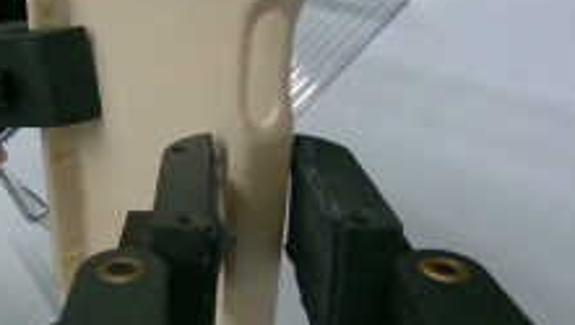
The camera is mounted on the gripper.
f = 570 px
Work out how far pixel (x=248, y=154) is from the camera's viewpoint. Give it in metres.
0.088 m.
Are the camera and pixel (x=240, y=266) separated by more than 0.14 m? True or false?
False
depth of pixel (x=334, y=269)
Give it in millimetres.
Maybe 75 mm.
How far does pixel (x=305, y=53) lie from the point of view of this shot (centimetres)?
The depth is 36.9 cm.
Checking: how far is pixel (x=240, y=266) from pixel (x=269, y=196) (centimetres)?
roughly 1.4 cm
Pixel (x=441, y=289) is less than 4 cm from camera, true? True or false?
False
